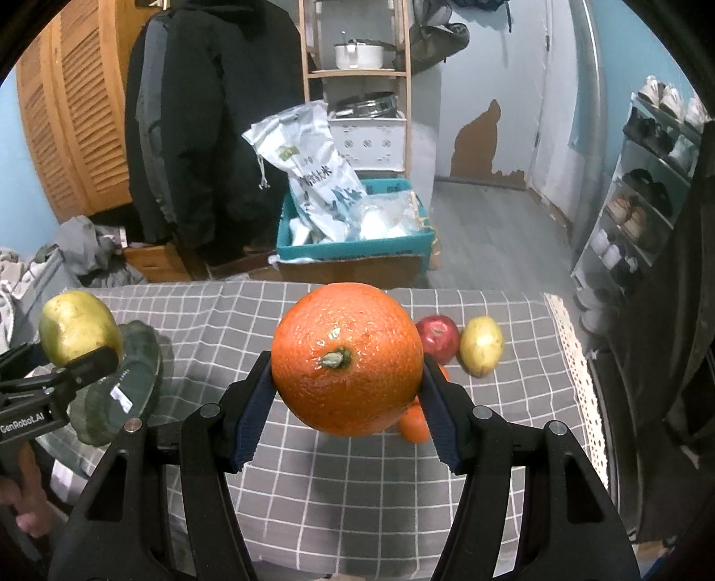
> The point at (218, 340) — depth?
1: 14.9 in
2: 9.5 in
1
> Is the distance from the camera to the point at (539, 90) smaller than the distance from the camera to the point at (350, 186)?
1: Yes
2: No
2
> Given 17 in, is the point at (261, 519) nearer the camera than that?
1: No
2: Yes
2
